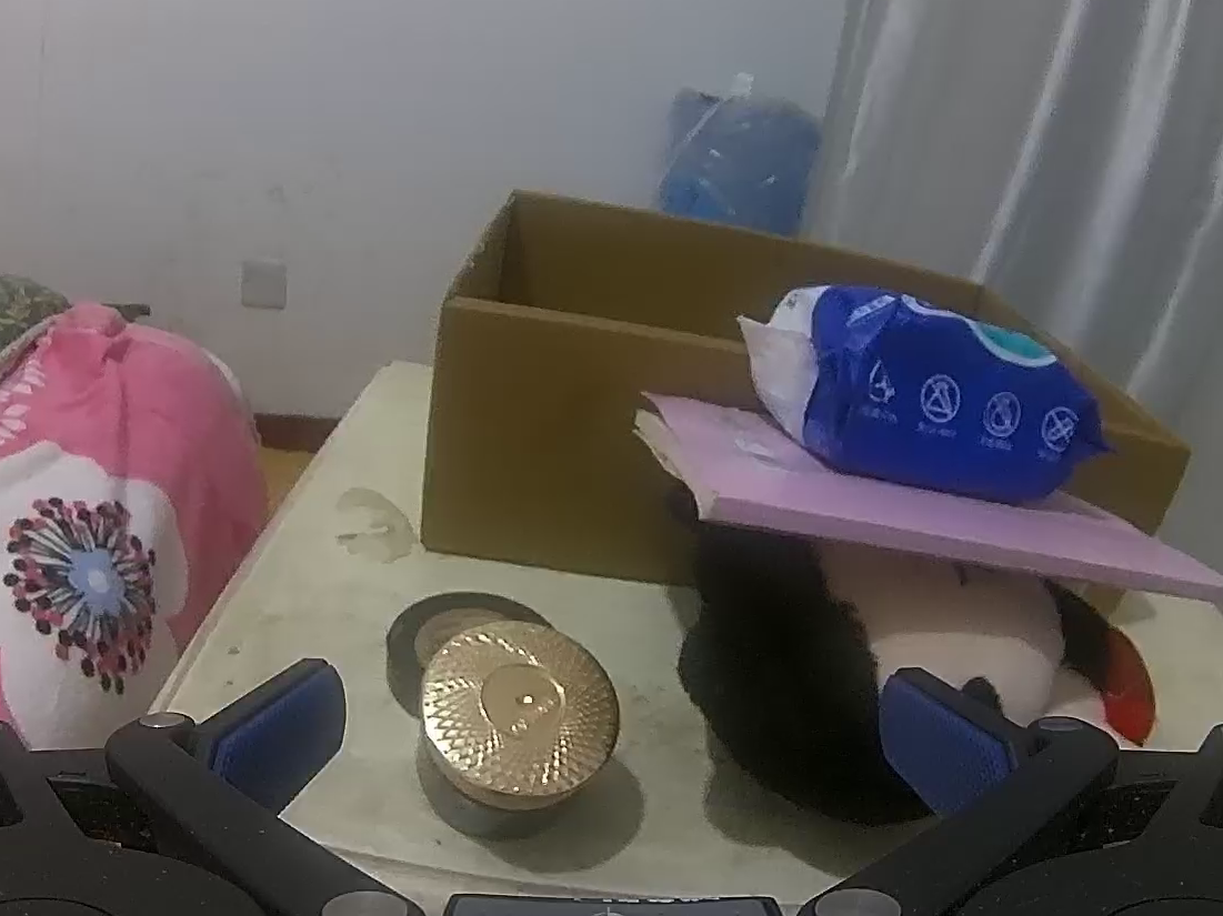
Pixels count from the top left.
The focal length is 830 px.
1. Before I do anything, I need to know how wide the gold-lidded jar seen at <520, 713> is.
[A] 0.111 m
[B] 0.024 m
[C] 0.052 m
C
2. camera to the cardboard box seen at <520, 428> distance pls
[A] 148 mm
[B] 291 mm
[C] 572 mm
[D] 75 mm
B
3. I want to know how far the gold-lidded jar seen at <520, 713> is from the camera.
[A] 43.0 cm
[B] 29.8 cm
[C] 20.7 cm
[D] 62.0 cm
C
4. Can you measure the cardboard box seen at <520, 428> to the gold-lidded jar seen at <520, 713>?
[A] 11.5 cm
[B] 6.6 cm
A
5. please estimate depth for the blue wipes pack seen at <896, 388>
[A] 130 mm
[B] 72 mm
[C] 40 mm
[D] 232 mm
D
